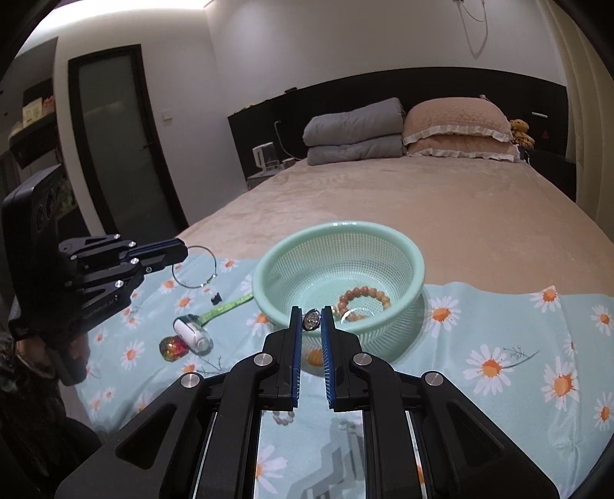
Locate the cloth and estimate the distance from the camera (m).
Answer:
(499,326), 0.203 m

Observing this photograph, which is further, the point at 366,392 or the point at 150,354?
the point at 150,354

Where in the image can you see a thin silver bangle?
[195,267]

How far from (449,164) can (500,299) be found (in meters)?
0.89

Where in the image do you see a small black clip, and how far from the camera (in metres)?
(216,298), 0.392 metres

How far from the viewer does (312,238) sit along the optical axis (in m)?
0.37

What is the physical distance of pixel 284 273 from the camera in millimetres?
349

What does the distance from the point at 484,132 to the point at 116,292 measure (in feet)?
4.65

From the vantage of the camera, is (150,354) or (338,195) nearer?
(150,354)

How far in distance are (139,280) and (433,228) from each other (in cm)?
49.2

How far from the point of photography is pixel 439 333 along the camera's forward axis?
0.23 m

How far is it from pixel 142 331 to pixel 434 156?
4.623 ft

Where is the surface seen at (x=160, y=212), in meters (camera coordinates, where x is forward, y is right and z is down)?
(1.640, -1.181, -0.353)

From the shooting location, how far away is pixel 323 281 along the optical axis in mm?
373

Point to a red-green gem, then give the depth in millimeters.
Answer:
[174, 347], 297 millimeters

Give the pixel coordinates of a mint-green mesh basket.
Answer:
[418, 269]

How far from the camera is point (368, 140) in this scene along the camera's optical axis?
121.0 centimetres

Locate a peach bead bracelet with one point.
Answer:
(365, 294)

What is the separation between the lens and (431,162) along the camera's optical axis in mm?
946

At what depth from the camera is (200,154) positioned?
6.157 feet

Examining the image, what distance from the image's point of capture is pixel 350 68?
1.33 m

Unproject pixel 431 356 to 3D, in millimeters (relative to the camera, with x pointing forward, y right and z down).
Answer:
(216, 137, 110)
